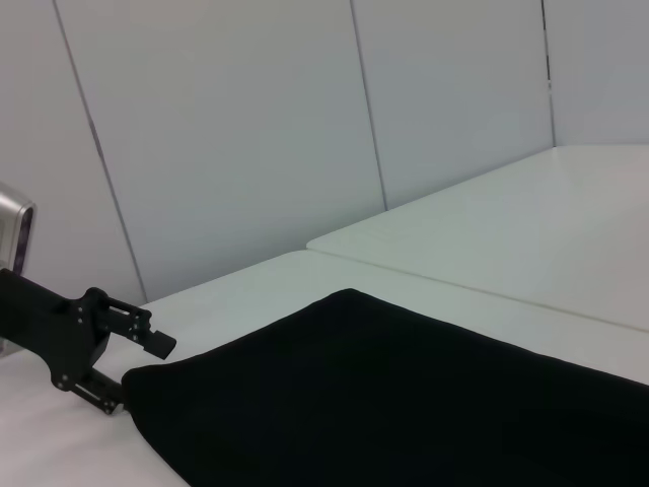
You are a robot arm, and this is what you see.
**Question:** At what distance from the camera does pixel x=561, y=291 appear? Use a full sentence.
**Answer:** Seen from the camera, pixel x=561, y=291 lies at a depth of 55.1 cm.

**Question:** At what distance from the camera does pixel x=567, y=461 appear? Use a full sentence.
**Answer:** Seen from the camera, pixel x=567, y=461 lies at a depth of 33.8 cm.

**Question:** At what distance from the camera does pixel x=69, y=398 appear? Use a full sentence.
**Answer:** Seen from the camera, pixel x=69, y=398 lies at a depth of 54.5 cm.

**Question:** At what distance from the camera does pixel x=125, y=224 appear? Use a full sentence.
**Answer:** Seen from the camera, pixel x=125, y=224 lies at a depth of 79.6 cm.

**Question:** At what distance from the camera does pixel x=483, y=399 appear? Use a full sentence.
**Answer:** Seen from the camera, pixel x=483, y=399 lies at a depth of 41.1 cm.

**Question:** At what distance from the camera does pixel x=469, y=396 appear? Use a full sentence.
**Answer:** Seen from the camera, pixel x=469, y=396 lies at a depth of 41.8 cm.

